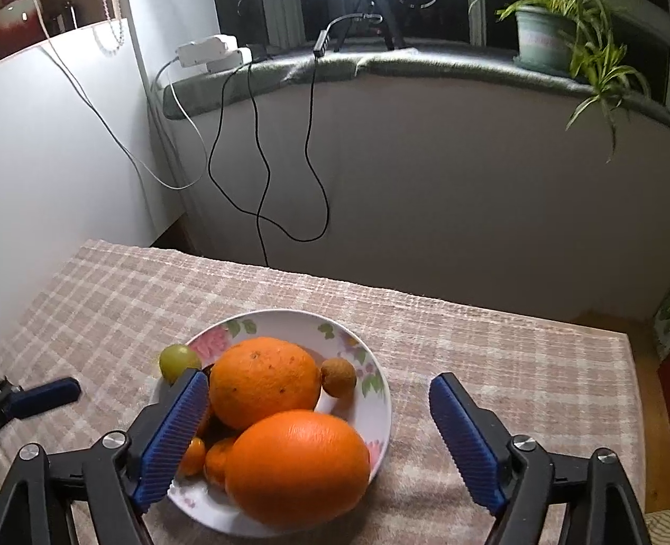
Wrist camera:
1. What's the z-distance of pixel (359, 117) from the camera in centimetres? Tell me briefly.
About 48.1 cm from the camera.
2. Find the real distance, not the image one, between pixel (336, 51) and pixel (359, 117). Give it in centimetres. Answer in a sentence.
It comes to 14.5 cm.
3. i need the depth for pixel (336, 51)
Give it in centimetres. Tell me briefly.
Close to 47.9 cm.
4. Can you tell how far pixel (419, 194) is from the camera in centimetres? Answer in a sentence.
The depth is 54.1 cm.
5. depth of pixel (352, 173)
Give it in centimetres. Tell me briefly.
Approximately 55.4 cm.
